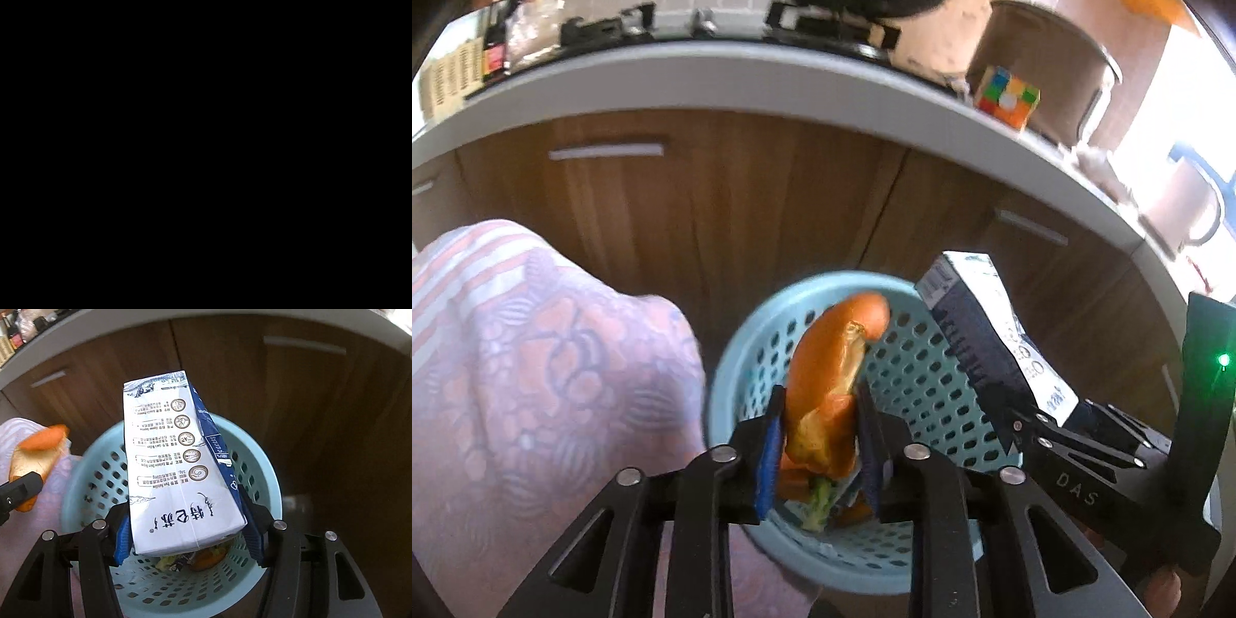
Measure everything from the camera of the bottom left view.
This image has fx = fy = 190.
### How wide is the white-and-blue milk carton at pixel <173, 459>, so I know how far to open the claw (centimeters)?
~5.8 centimeters

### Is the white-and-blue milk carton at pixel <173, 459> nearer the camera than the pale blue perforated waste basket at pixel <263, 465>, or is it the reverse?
The white-and-blue milk carton

